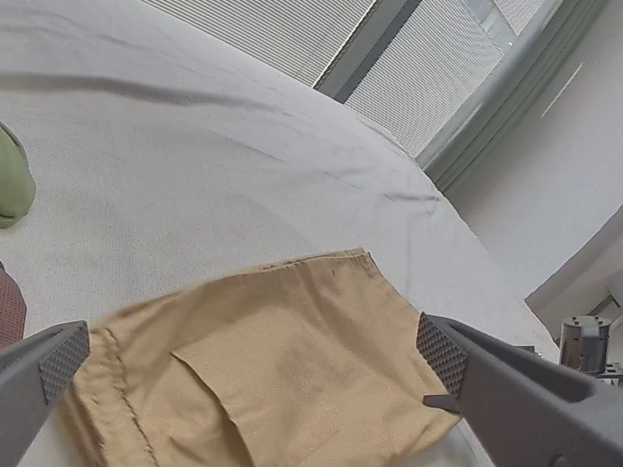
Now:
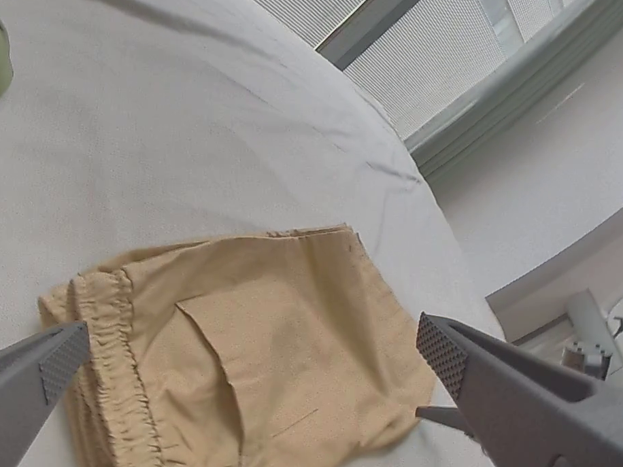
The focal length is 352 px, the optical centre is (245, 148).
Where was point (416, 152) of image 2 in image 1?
[430, 168]
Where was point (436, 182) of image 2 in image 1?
[456, 193]
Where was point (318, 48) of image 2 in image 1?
[316, 85]
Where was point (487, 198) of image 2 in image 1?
[509, 199]
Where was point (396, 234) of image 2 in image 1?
[425, 261]
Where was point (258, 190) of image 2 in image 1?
[283, 252]
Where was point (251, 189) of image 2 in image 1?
[277, 252]
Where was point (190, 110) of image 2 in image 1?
[206, 185]
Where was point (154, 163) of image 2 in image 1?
[182, 248]
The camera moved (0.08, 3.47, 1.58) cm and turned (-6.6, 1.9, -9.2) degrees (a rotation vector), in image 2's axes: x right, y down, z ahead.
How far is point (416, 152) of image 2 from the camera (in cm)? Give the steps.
Same point in image 1: (430, 168)
Lens distortion: too large to triangulate
Depth by eye ~ 178.5 cm
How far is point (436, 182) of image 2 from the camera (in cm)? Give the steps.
Same point in image 1: (456, 193)
Lens distortion: too large to triangulate
Depth by eye ~ 196.8 cm
